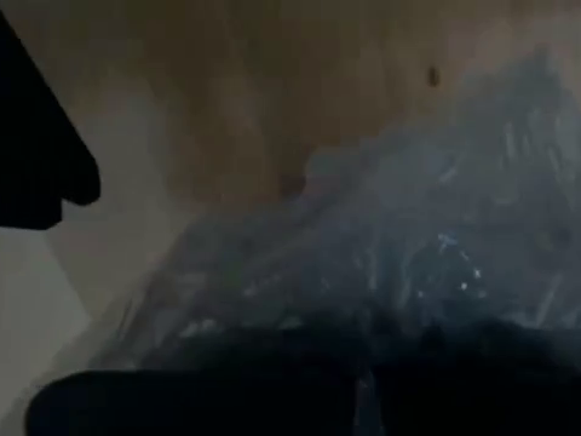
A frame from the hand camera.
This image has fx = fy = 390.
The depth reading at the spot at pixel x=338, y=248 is 0.13 m.
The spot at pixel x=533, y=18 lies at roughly 0.11 m from the camera.
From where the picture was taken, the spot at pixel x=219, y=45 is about 0.11 m away.
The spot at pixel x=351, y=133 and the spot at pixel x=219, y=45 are 0.05 m apart.
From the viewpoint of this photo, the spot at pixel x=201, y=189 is 0.13 m away.
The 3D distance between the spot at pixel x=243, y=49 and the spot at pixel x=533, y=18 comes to 0.08 m.
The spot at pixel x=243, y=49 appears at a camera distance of 0.11 m.
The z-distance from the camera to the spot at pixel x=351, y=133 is 0.12 m.
